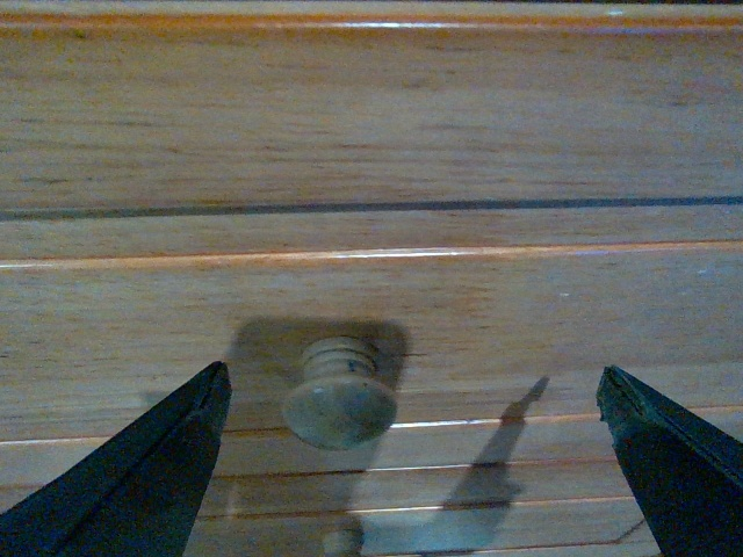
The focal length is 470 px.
1. My fingers vs the knob near (339, 402): how far apart, left to right?
Left 0.6in.
